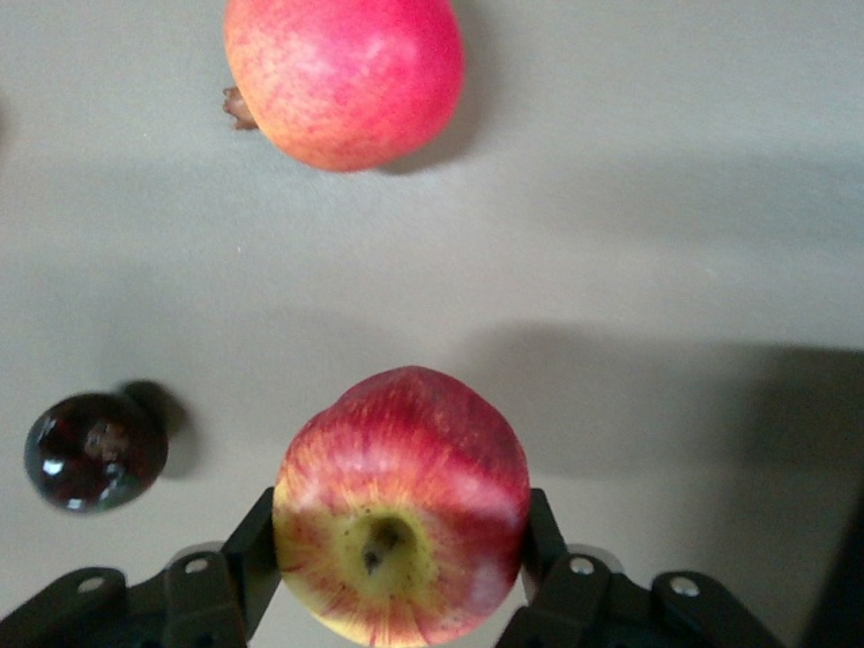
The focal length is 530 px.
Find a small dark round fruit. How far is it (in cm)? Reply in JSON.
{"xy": [95, 450], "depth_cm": 24.3}
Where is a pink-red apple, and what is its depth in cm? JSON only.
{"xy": [344, 76], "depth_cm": 15.3}
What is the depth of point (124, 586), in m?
0.107
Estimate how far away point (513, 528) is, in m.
0.127
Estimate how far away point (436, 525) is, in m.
0.121
